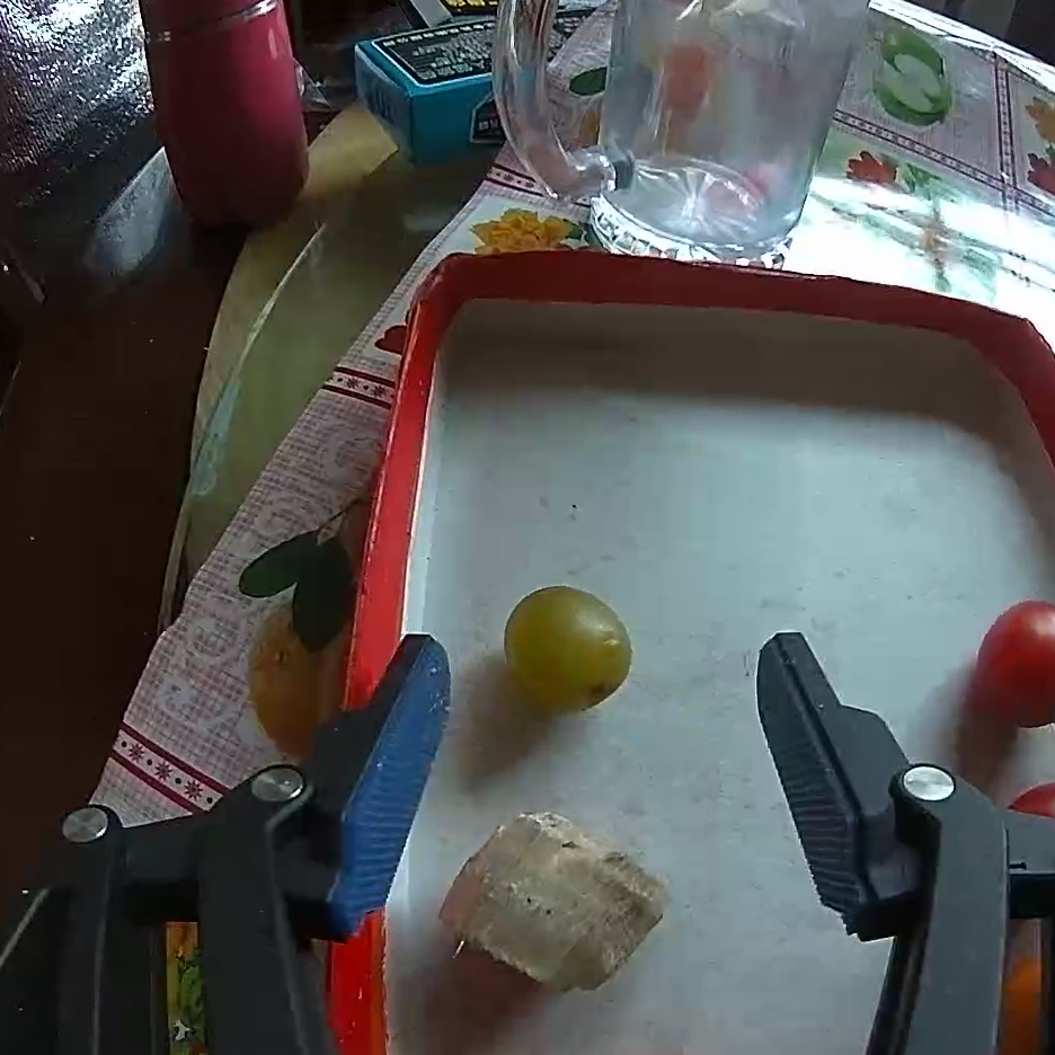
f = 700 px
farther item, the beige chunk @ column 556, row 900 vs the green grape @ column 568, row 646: green grape
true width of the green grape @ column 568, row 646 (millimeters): 27
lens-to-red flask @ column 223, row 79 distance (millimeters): 236
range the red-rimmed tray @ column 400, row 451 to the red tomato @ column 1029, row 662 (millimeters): 159
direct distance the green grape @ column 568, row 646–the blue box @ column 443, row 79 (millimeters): 244
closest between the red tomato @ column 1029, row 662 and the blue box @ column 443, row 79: red tomato
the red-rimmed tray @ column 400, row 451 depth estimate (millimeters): 157
